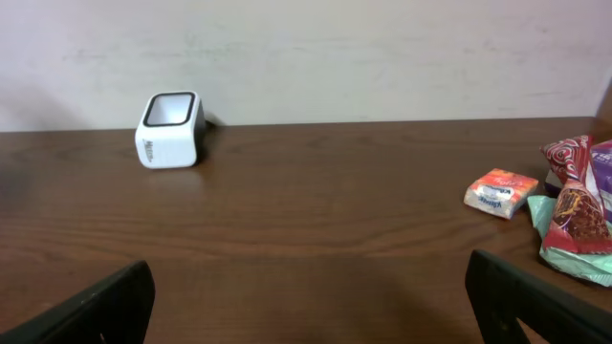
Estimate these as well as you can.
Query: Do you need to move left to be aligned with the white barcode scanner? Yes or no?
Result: Yes.
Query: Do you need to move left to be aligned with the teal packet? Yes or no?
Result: No.
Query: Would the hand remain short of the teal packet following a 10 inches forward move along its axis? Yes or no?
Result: No.
